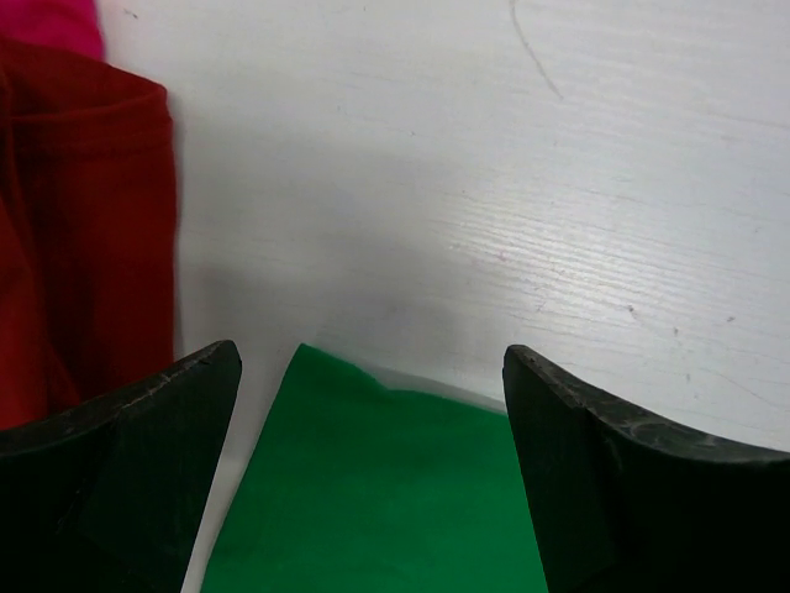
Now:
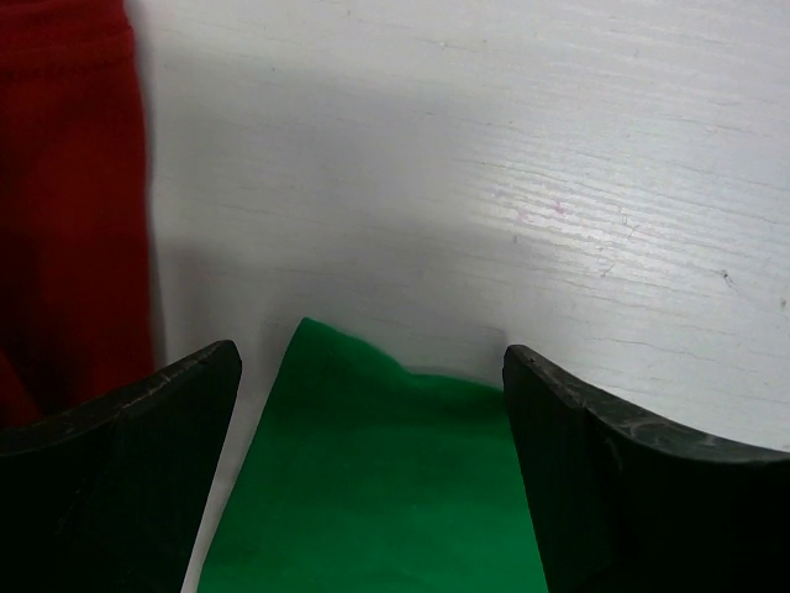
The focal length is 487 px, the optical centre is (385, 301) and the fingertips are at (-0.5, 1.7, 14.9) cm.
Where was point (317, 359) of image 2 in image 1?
[312, 378]
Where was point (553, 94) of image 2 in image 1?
[495, 171]
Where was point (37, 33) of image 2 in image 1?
[103, 127]
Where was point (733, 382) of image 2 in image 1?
[643, 394]
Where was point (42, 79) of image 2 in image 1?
[106, 159]
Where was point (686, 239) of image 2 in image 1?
[600, 281]
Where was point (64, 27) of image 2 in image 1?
[123, 122]
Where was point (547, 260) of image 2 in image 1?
[494, 297]
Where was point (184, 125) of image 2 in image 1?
[208, 191]
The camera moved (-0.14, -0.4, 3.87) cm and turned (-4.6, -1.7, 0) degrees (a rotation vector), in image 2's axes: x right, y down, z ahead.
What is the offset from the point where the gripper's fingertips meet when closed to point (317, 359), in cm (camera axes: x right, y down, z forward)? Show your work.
In image 1: (312, 378)
Lens distortion: small
Corrected for the turn = (312, 378) rotated by (4.6, 1.7, 0) degrees = (327, 338)
Shift in y = 338 - 359 = -21 px
Pixels from centre = 338 - 301 = 37 px
Depth = (focal length * move down - pixels from centre * move ahead) / shift = (487 * (-0.4) - 37 * 3.87) / (-21) = (-194.8 - 143.19) / (-21) = -337.99 / (-21) = 16.1 cm
Right of the camera = (x - centre x) * depth / focal length = (317 - 385) * 16.1 / 487 = -2.2 cm
Down from the camera = (y - centre y) * depth / focal length = (359 - 301) * 16.1 / 487 = 1.9 cm
Offset = (right, down, depth) - fingertips = (-2.2, 1.9, 16.1) - (-0.5, 1.7, 14.9) = (-1.7, 0.2, 1.2) cm
Between the fingers? maybe
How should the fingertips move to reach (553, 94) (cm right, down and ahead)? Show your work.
In image 1: (495, 171)
Lens distortion: small
Corrected for the turn = (495, 171) rotated by (4.6, 1.7, 0) degrees = (513, 127)
Shift in x = 513 - 553 = -40 px
Pixels from centre = 513 - 385 = 128 px
Depth = (focal length * move right - pixels from centre * move ahead) / shift = (487 * (-0.14) - 128 * 3.87) / (-40) = (-68.18 - 495.36) / (-40) = -563.54 / (-40) = 14.1 cm
Right of the camera = (x - centre x) * depth / focal length = (553 - 385) * 14.1 / 487 = 4.9 cm
Down from the camera = (y - centre y) * depth / focal length = (94 - 301) * 14.1 / 487 = -6.0 cm
Offset = (right, down, depth) - fingertips = (4.9, -6.0, 14.1) - (-0.5, 1.7, 14.9) = (5.4, -7.7, -0.8) cm
Between the fingers? no
